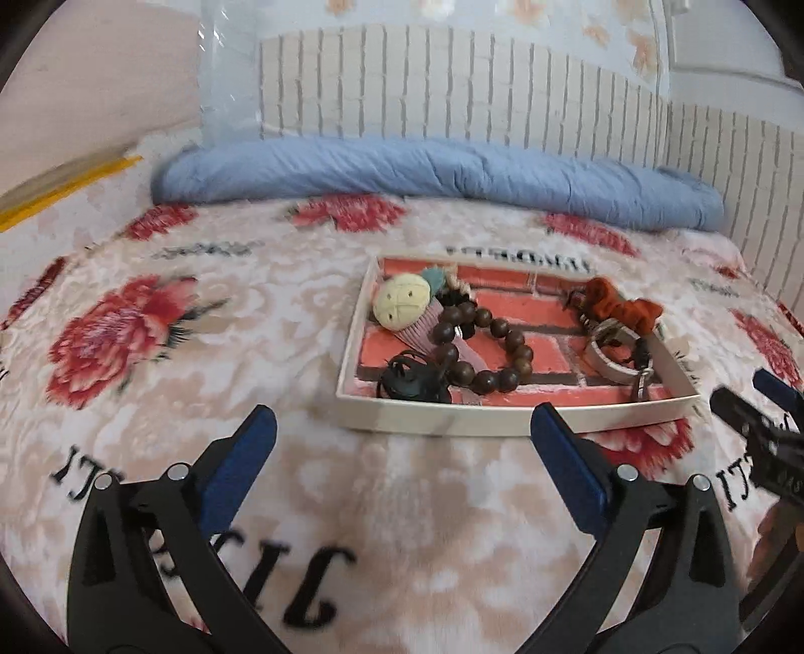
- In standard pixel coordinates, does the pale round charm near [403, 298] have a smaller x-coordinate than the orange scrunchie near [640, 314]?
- Yes.
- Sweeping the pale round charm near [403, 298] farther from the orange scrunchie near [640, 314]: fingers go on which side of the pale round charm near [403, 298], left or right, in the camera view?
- Right.
